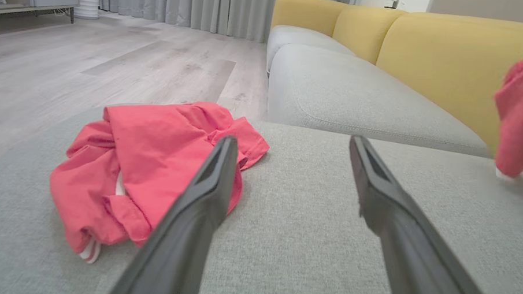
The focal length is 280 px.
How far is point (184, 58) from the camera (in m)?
2.152
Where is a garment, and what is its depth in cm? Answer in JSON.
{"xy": [153, 163], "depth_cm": 26.9}
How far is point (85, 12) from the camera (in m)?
2.669
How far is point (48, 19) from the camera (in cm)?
238.5
